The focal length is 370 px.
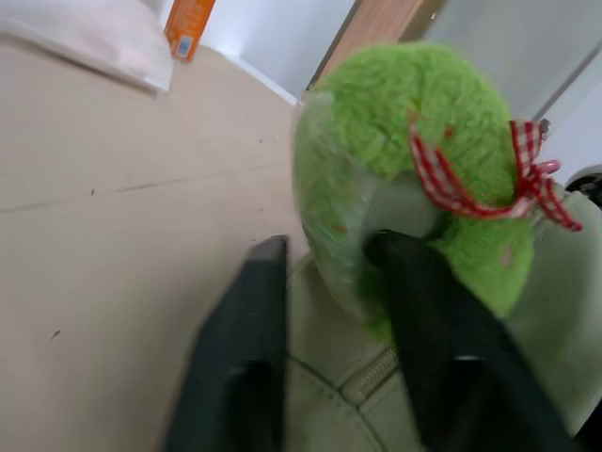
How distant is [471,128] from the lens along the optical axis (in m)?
0.094

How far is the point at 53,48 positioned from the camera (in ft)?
1.133

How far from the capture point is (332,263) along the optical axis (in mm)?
99

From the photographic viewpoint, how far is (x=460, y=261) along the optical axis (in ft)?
0.325

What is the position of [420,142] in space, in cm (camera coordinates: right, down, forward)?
(2.9, -2.1, 9.2)

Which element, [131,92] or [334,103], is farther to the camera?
[131,92]

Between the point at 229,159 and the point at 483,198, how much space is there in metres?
0.325

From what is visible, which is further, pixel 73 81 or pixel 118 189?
pixel 73 81

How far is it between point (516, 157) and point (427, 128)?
2.6 centimetres

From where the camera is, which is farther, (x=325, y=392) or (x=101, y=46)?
(x=101, y=46)

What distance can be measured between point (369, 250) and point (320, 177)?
0.077ft

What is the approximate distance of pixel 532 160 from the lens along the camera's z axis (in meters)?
0.096

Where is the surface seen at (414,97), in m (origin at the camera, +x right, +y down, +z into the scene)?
(0.027, -0.032, 0.091)

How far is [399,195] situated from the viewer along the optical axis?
0.094 metres

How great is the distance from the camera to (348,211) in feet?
0.301

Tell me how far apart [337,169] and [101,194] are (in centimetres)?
20.4

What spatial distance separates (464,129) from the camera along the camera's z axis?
0.307 ft
